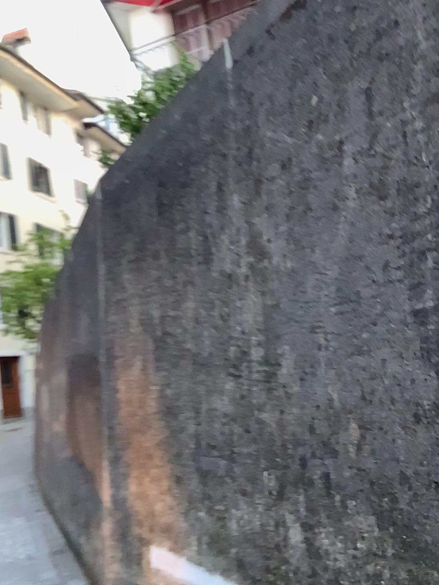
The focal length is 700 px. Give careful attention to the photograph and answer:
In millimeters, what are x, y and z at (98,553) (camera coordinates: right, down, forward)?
(-757, 1635, 4429)

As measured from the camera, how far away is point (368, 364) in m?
2.26

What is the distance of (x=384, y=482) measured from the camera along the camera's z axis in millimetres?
2165

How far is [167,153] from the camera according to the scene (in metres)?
3.65

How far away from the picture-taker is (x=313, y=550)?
8.02 feet

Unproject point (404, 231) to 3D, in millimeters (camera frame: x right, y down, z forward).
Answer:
(569, -188, 2147)

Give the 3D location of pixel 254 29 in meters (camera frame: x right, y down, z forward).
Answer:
(0.15, -1.11, 2.94)

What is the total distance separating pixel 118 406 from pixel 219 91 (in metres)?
1.91

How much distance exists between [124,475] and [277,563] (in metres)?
1.54

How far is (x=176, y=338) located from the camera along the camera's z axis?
3.44 m

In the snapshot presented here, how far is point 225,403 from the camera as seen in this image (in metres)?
3.03

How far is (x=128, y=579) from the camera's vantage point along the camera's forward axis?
3877 millimetres

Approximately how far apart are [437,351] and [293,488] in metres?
0.84

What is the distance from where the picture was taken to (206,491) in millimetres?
3139

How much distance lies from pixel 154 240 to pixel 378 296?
175cm

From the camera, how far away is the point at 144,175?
154 inches

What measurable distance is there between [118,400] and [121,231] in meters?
1.01
